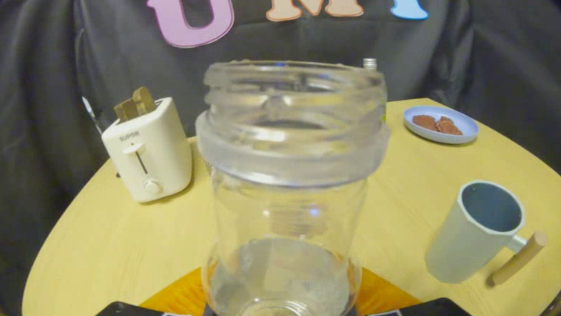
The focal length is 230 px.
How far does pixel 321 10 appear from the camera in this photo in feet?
2.006

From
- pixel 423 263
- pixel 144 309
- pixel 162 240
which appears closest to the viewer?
pixel 144 309

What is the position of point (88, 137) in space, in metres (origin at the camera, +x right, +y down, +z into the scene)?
(-0.663, -0.093, 0.603)

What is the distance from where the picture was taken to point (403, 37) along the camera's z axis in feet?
2.197

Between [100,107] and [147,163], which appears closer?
[147,163]

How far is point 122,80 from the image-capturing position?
63.4 cm

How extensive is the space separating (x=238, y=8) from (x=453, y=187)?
779 millimetres

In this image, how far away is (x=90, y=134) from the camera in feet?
1.999

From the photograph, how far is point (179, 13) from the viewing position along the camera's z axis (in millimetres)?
562

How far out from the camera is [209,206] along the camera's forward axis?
35.9cm

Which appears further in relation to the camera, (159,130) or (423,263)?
(159,130)

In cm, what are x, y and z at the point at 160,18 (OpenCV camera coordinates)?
(-39.2, -53.3, 55.6)

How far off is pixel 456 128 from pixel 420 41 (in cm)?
50.4

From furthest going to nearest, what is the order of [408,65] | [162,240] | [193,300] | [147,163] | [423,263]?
[408,65], [147,163], [162,240], [423,263], [193,300]

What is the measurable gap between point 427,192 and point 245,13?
0.734m

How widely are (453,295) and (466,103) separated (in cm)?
104.6

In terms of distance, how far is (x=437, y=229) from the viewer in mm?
244

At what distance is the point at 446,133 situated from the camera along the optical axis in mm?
435

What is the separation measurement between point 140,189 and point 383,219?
0.398m

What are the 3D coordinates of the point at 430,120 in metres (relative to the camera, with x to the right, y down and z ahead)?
(0.380, -0.113, 0.501)

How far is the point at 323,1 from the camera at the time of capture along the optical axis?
59.5 centimetres

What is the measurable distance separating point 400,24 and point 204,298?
0.984m

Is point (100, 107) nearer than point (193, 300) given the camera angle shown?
No
